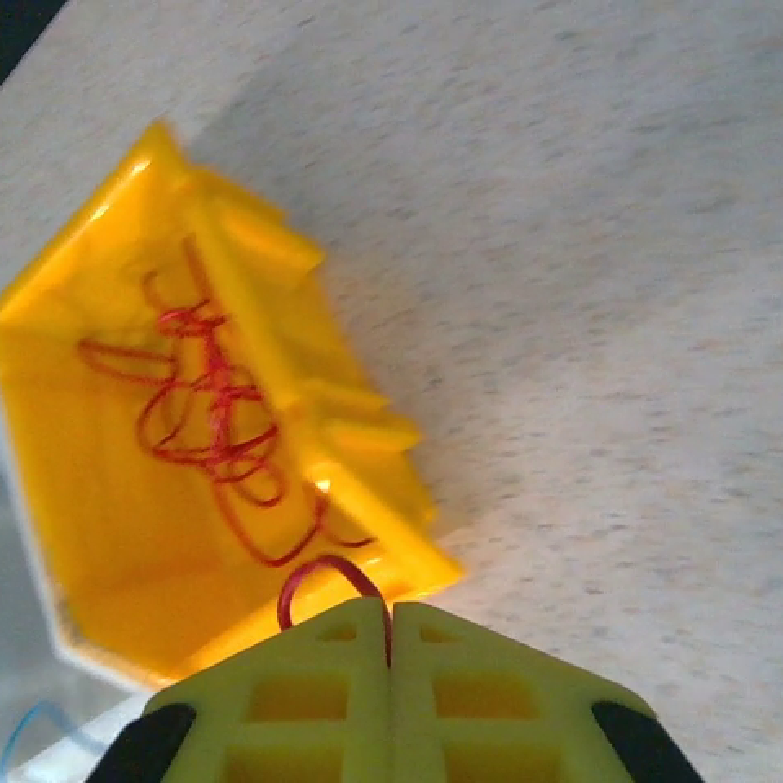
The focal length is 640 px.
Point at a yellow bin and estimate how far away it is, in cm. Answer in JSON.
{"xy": [160, 300], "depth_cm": 28.5}
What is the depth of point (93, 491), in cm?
24.6
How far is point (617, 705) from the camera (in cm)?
6.3
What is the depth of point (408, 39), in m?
0.264
